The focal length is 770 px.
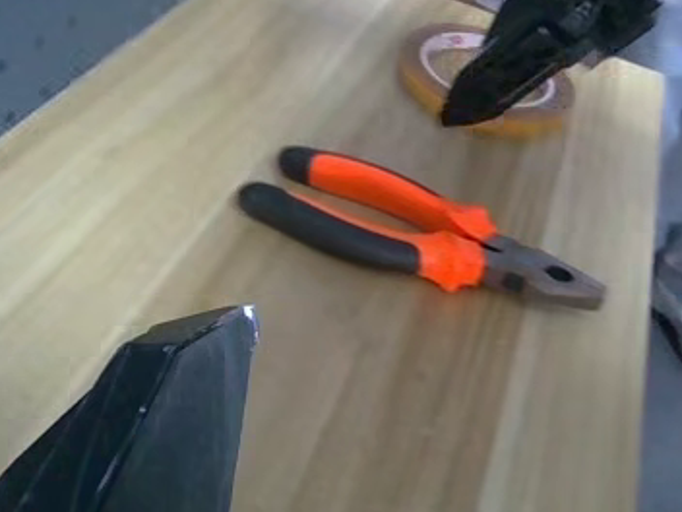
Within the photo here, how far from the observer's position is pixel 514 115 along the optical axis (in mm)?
418

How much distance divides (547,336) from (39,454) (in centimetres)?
27.1

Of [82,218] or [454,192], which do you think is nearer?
[82,218]

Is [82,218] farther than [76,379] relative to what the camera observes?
Yes

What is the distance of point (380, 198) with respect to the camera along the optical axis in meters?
0.350

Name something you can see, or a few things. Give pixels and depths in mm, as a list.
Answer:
- pliers (450,258): 320 mm

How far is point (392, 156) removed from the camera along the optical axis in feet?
1.297

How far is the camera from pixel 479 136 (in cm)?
42.2

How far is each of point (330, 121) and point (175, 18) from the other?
12.2cm

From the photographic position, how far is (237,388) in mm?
98

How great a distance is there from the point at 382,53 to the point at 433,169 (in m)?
0.117

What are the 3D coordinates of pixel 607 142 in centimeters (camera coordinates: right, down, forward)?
(15.8, -6.7, 43.8)

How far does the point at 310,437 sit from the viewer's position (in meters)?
0.265

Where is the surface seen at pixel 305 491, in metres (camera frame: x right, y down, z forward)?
(-0.011, 0.077, 0.250)

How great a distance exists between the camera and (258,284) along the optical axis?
0.315m

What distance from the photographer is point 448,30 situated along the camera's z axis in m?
0.496

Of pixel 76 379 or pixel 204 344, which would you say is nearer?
pixel 204 344

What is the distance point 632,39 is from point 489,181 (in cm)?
10.4
